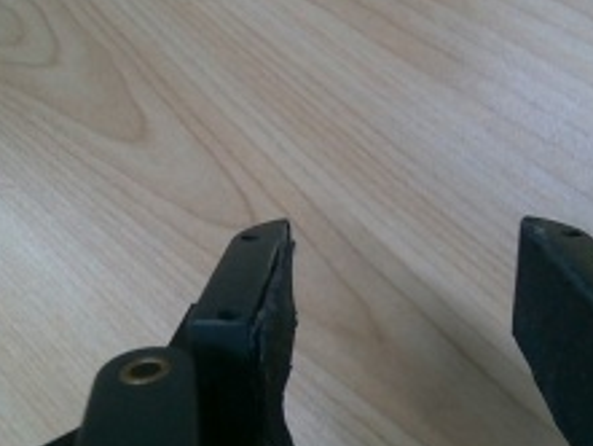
### Which lies at a shorter distance from the camera: the spot at x=476, y=44 or the spot at x=9, y=22?
The spot at x=476, y=44.

### Which is further into the scene, the spot at x=232, y=315 or the spot at x=492, y=210?
The spot at x=492, y=210.

### depth of the wooden table at x=462, y=63
Use centimetres.
About 14.4 centimeters.

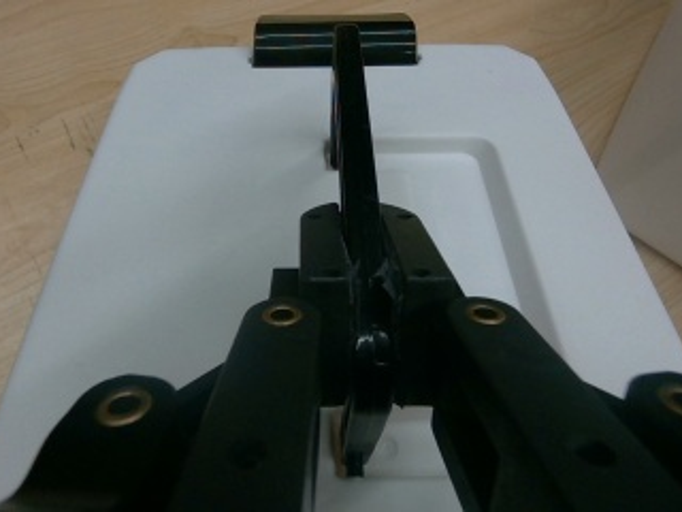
### Which lies at a shorter distance from the camera: the spot at x=489, y=436 or the spot at x=408, y=321?
The spot at x=489, y=436.

### Which is further into the scene, the spot at x=518, y=376 or the spot at x=604, y=84?
The spot at x=604, y=84.

### depth of the spot at x=30, y=176
Use centimetres.
About 19.7 centimeters.

